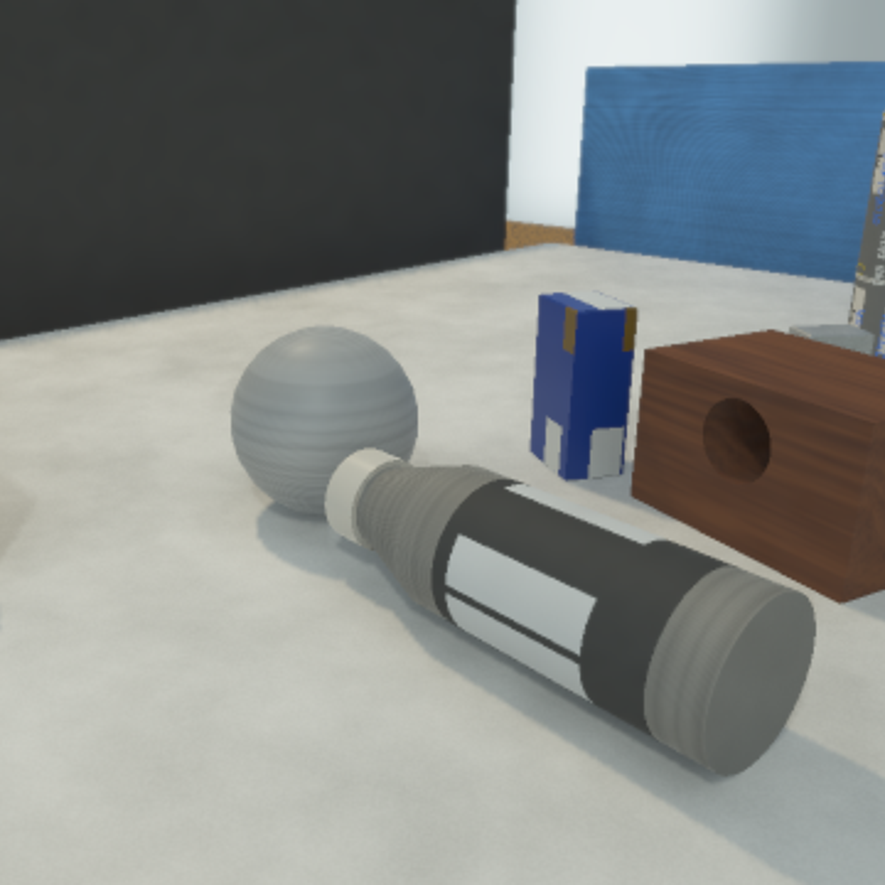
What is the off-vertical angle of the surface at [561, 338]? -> approximately 0 deg
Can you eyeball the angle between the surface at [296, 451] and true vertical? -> approximately 1 deg
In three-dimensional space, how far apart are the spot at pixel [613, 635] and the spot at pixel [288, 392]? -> approximately 14.1 centimeters
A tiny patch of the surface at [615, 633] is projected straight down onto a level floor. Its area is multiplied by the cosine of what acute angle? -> approximately 66 deg
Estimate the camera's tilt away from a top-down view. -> approximately 70 deg
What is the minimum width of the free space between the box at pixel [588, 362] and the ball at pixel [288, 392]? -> approximately 6.1 centimeters
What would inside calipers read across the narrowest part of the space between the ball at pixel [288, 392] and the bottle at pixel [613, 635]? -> approximately 0.6 centimeters
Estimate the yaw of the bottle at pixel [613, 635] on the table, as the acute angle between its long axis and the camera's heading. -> approximately 44 deg
